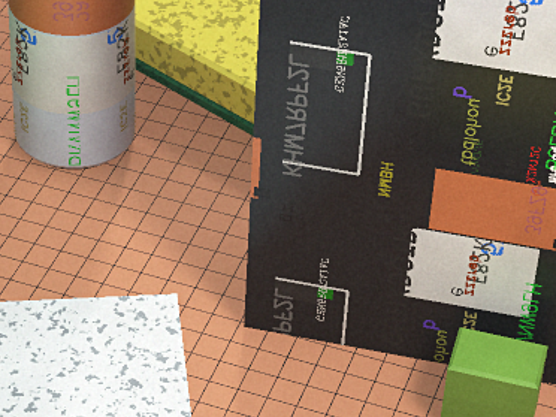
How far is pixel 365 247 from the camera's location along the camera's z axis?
764 millimetres

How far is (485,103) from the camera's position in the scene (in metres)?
0.710

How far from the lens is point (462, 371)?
746 mm

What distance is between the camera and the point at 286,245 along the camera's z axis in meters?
0.772

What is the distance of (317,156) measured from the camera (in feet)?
2.431

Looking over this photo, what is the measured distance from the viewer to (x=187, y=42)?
90.3 cm

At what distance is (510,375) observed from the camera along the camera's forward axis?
2.442ft
